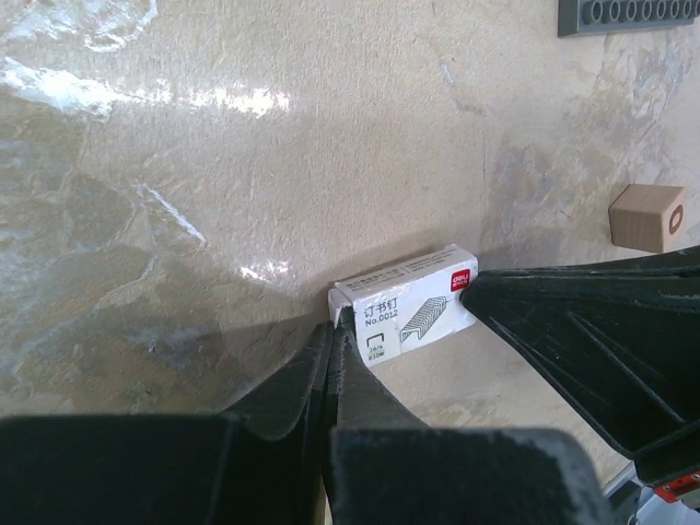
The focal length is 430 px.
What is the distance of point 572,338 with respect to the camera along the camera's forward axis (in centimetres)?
15.1

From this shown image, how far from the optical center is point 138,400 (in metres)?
0.125

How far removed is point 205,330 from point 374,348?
59mm

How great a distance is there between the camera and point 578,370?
0.507ft

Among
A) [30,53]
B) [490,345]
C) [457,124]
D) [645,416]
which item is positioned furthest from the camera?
[490,345]

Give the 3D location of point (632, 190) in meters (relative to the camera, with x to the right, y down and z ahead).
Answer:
(0.175, -0.048, 0.267)

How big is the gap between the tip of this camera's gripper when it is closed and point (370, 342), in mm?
14

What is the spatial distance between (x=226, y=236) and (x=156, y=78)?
46 mm

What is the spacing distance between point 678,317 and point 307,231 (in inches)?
4.81

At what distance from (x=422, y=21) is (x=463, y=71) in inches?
1.07

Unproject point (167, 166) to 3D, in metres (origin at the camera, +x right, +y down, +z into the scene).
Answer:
(-0.052, -0.027, 0.116)

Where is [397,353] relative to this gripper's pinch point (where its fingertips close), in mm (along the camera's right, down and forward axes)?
(23, 9, 12)

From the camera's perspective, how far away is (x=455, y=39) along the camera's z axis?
0.537 ft

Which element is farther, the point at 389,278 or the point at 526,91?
the point at 526,91

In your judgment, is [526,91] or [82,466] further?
[526,91]

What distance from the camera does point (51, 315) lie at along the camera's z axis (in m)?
0.108

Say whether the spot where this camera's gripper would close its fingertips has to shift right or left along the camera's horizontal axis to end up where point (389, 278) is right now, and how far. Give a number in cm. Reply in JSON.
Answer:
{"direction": "right", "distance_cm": 2.0}

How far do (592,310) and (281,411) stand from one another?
0.116 m

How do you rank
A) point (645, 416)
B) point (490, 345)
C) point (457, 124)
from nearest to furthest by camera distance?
point (645, 416), point (457, 124), point (490, 345)

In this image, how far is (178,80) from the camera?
0.112 meters

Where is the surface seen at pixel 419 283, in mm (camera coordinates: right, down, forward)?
(22, 6, 154)

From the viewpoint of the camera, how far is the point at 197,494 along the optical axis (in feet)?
0.099

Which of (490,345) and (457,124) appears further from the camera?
(490,345)

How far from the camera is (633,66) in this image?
0.244 metres

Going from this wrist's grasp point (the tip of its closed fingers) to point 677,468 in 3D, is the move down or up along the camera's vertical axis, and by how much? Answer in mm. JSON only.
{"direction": "down", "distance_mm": 40}

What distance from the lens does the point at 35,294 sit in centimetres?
10.5

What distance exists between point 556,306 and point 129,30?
15.2 cm
